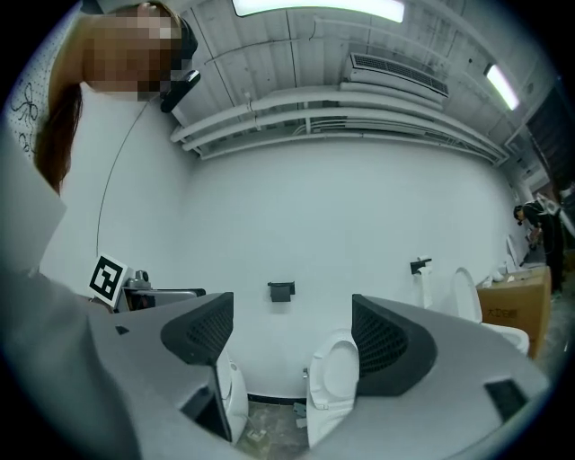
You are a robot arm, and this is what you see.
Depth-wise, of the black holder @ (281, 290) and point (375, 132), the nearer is the black holder @ (281, 290).
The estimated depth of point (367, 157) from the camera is 120.6 centimeters.
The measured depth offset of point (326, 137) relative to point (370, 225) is 25.0 centimeters.
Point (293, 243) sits 103.9 centimeters from the camera.
